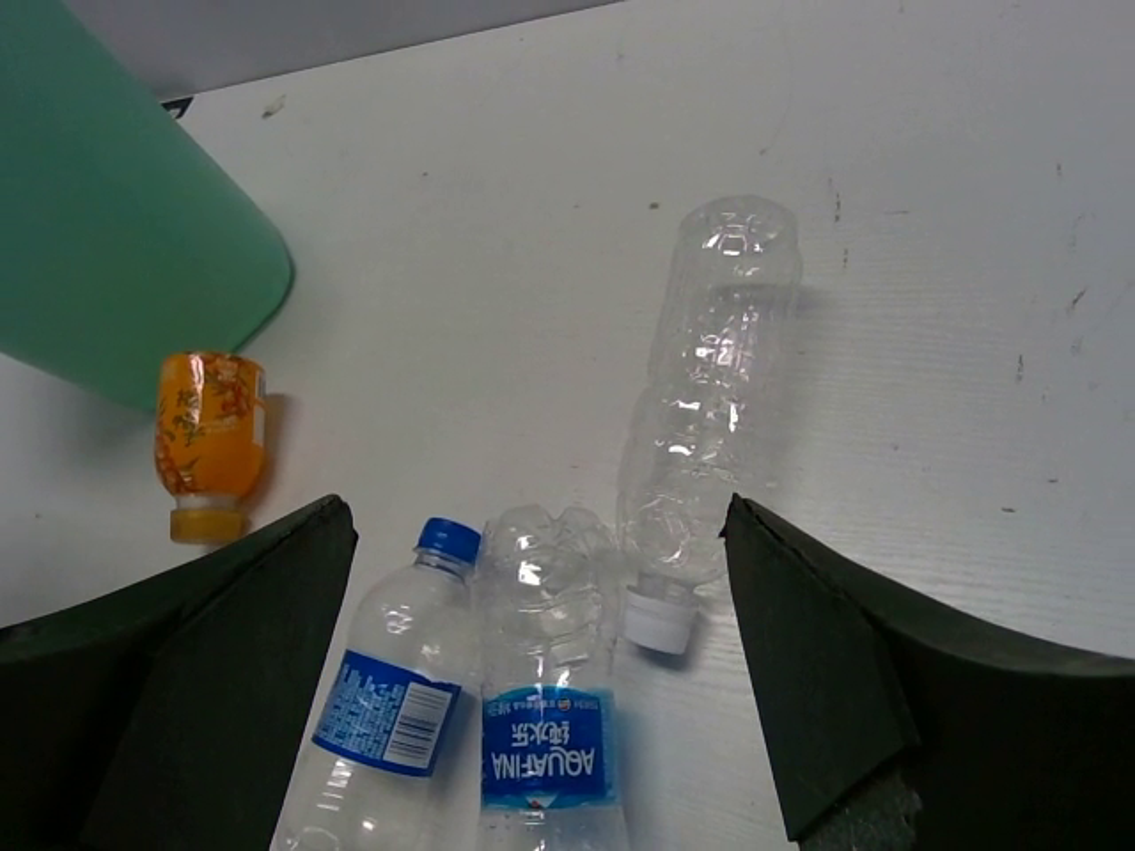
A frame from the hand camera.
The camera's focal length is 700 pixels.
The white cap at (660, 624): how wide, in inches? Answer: 0.8 inches
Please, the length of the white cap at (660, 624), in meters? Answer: 0.028 meters
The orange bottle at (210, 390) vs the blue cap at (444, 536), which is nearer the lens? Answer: the blue cap
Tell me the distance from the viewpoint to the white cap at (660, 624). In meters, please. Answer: 0.296 meters
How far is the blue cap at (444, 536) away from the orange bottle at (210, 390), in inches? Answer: 7.8 inches
